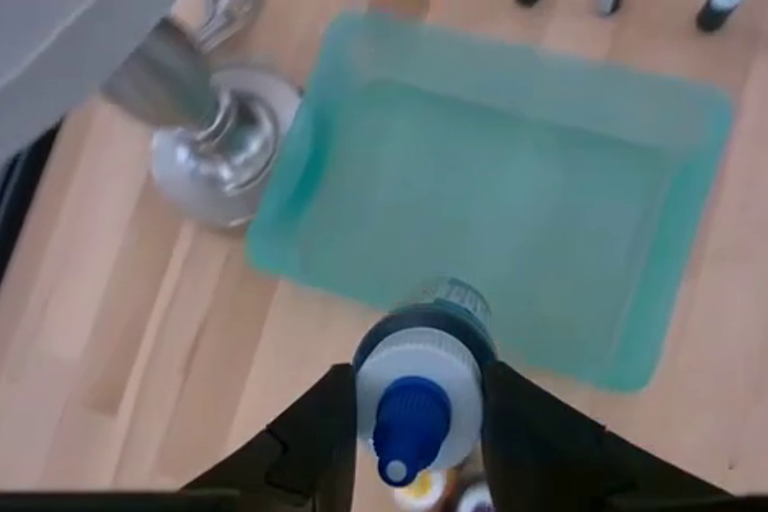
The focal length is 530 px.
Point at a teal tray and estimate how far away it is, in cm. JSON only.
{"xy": [499, 196], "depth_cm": 38.7}
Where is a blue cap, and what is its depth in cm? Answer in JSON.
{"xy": [416, 428], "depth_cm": 9.1}
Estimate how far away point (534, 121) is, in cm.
39.3
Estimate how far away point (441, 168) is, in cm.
39.9
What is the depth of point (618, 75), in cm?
38.8
